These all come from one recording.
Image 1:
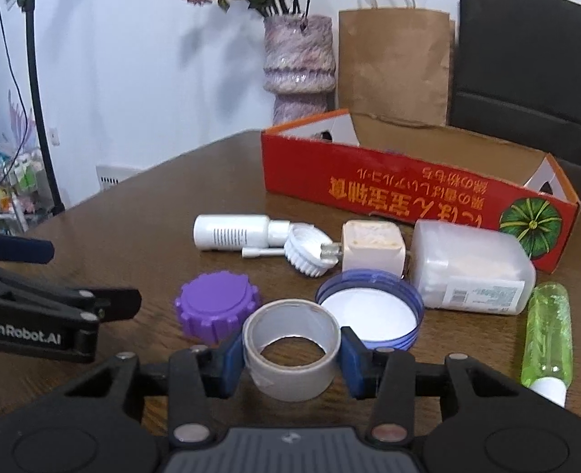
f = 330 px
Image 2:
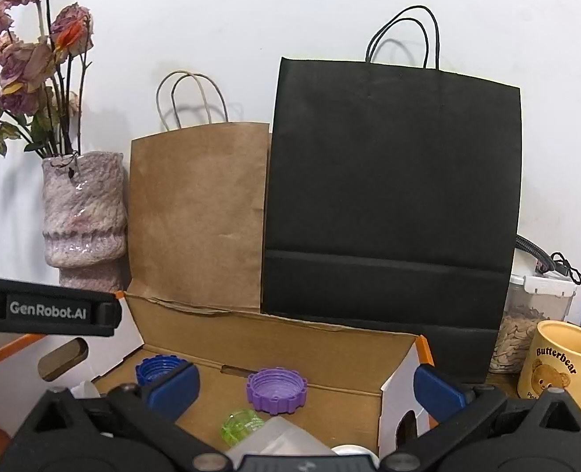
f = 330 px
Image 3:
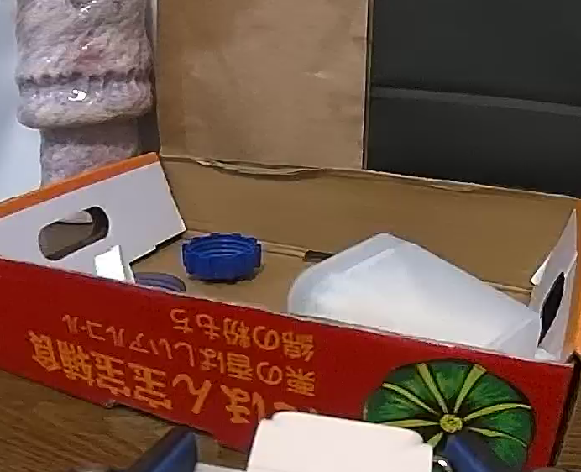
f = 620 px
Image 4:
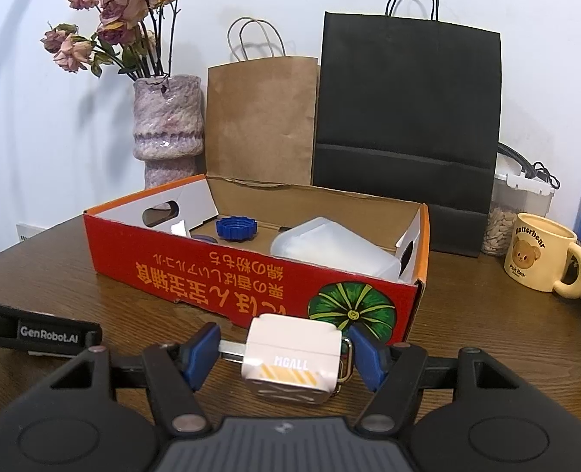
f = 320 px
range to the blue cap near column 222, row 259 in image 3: 41.3 centimeters
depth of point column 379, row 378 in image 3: 20.5 centimeters
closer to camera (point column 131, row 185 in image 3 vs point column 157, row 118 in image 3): point column 131, row 185 in image 3
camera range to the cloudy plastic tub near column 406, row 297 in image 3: 23.4 centimeters
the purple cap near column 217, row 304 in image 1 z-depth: 19.6 centimeters
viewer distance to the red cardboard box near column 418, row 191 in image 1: 29.0 centimeters
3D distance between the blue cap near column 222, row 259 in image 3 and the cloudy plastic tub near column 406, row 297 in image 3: 20.0 centimeters
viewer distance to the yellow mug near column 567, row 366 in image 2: 20.8 centimeters
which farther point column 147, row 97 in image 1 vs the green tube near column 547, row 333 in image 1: point column 147, row 97 in image 1
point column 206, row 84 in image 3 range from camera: 53.9 centimeters
